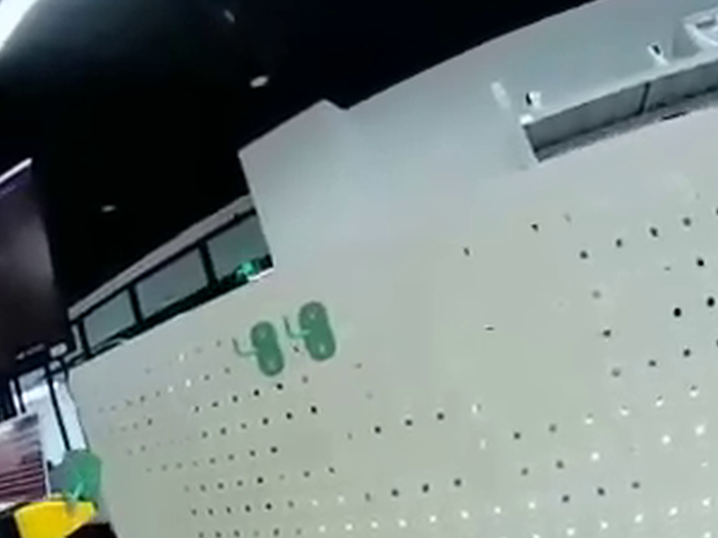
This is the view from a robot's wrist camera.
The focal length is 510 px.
Prompt: Please report the distance between the lens and the spot at (680,422). Tell me briefly.
Response: From where the picture was taken, the spot at (680,422) is about 0.27 metres away.

Prompt: How far off is the spot at (575,132) from whoever took this picture? Tell me briefly.
Response: The distance between the lens and the spot at (575,132) is 2.37 metres.

Prompt: The spot at (465,65) closer than 1.8 metres to the lens?
Response: no

Prompt: Compared with the spot at (376,216), is the spot at (168,285) closer to the camera?
Response: no

Prompt: What's the 3D distance the spot at (575,132) to the spot at (168,285)? Tell me briefly.
Response: Between the spot at (575,132) and the spot at (168,285), the distance is 3.57 metres.

Prompt: Is the spot at (336,393) out past 0.2 metres from the camera?
Response: yes

Prompt: Give an estimate of the distance between the spot at (465,65) and the spot at (376,216). Tell me briefly.
Response: The real-world distance between the spot at (465,65) and the spot at (376,216) is approximately 1.10 metres.

